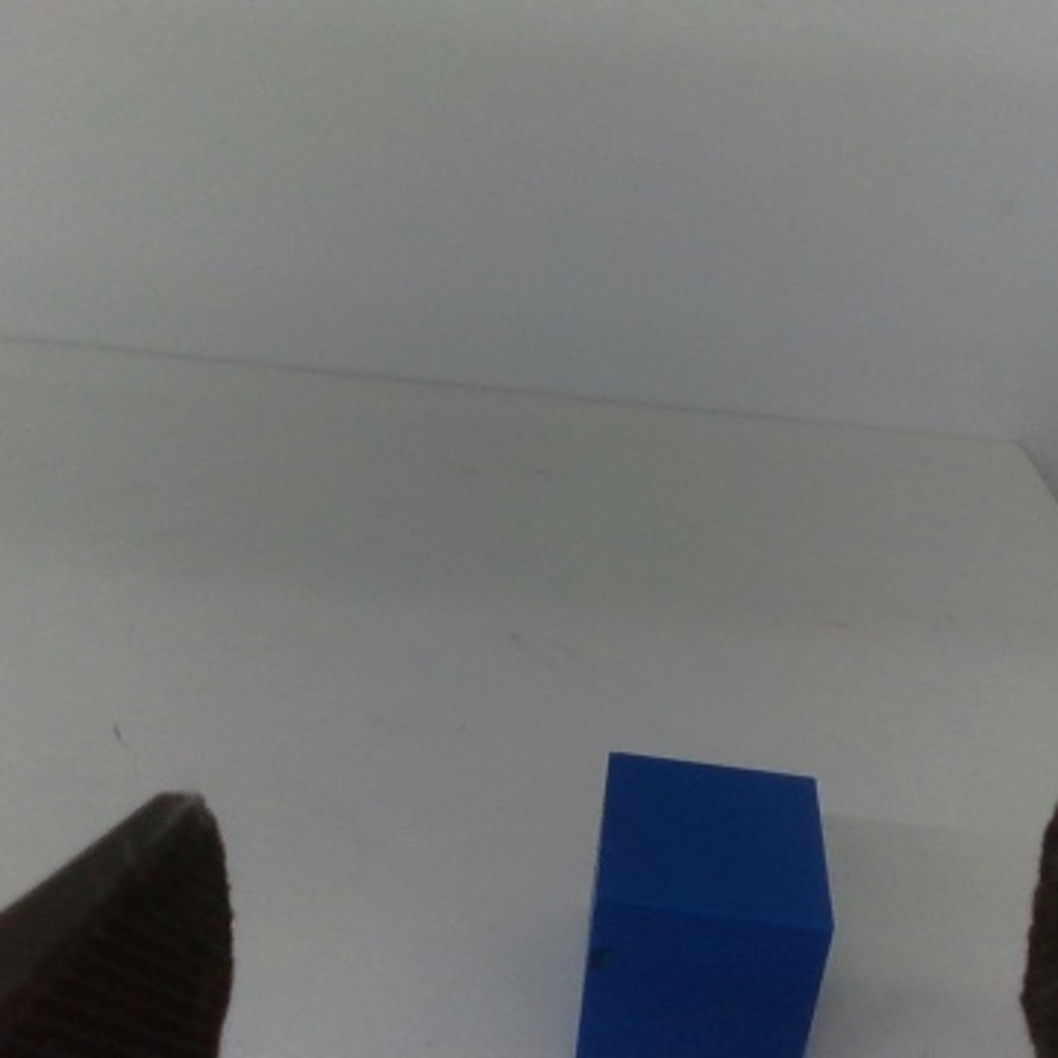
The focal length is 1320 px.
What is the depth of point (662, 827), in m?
0.284
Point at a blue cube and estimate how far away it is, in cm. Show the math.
Location: (715, 921)
Edges: (595, 904), (829, 929)
Span in pixels = sqrt((829 - 595)^2 + (929 - 904)^2) = 235 px
Real span: about 4.6 cm
Depth = focal length * real span / span in pixels = 1320 * 4.6 / 235 = 25.8 cm
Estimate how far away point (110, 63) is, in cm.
59.5
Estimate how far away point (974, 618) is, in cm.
48.4
